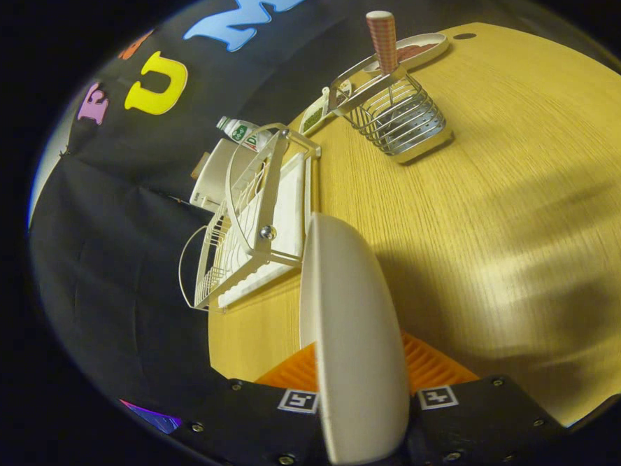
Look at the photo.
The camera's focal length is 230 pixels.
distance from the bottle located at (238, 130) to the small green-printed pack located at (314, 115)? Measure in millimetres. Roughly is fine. 180
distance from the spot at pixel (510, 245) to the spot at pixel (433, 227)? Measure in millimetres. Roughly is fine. 63
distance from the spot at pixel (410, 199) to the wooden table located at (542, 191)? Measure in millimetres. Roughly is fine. 112
